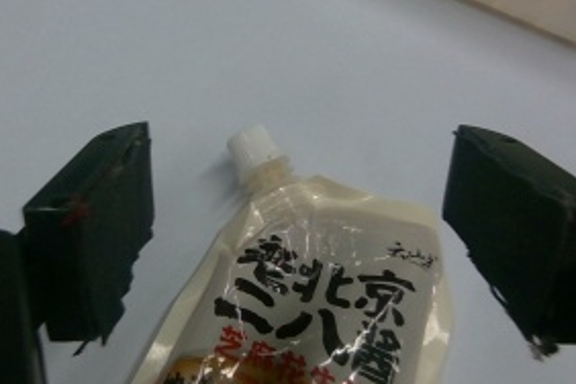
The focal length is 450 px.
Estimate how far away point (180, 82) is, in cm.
22.1
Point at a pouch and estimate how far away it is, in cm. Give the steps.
Location: (325, 293)
Opposite edges: (203, 258), (445, 357)
Apparent size = sqrt((445 - 203)^2 + (357 - 258)^2) = 261 px
Real size ≈ 8.9 cm
Depth = focal length * real size / apparent size = 450 * 8.9 / 261 = 15.3 cm
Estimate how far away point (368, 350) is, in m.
0.135
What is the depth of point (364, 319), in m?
0.140
